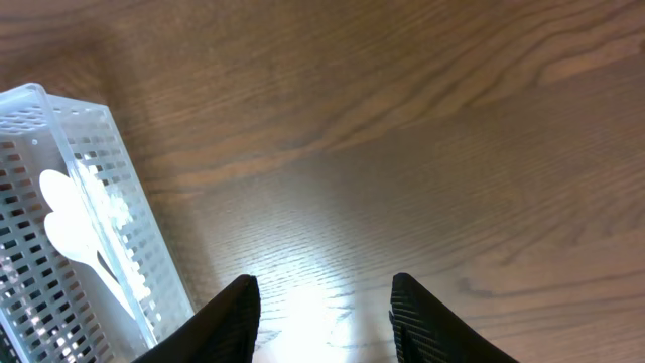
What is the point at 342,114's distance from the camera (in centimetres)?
33.4

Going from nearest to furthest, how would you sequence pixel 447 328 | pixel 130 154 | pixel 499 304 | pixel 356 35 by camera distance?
pixel 447 328 → pixel 356 35 → pixel 130 154 → pixel 499 304

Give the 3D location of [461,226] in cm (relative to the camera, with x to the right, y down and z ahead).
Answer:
(15.3, 5.0, 35.2)

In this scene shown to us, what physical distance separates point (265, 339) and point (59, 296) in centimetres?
22.2

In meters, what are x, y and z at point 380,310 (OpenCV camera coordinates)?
(0.069, 0.148, 0.372)

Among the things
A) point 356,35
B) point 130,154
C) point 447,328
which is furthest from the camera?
point 130,154

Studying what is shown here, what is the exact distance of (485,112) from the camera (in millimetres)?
331

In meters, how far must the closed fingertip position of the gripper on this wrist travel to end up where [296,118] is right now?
0.260

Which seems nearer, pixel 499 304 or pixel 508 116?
pixel 508 116

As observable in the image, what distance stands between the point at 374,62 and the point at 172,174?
24.0 centimetres

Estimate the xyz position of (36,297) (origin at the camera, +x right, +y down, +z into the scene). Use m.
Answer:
(-0.275, 0.115, 0.315)

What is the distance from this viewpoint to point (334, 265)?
363mm

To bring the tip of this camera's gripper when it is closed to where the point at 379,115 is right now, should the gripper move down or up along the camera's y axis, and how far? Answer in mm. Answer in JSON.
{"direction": "up", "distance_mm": 100}

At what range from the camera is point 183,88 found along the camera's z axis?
0.332 metres

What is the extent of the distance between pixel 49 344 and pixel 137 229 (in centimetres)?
13.8

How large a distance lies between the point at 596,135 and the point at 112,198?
48.0cm

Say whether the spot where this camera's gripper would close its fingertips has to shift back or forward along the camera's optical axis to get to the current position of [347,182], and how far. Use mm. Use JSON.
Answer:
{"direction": "forward", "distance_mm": 251}

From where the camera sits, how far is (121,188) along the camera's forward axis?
0.316 metres

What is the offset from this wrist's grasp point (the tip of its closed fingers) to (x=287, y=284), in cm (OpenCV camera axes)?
(-3.6, 8.3, 27.3)

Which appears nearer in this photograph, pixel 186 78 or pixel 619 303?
pixel 186 78

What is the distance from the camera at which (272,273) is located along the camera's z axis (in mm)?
366

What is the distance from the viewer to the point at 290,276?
0.366 meters

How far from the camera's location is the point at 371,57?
0.323m

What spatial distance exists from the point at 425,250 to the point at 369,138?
0.138 metres

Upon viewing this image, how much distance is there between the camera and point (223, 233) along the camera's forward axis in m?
0.359

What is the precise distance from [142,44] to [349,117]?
0.722 feet
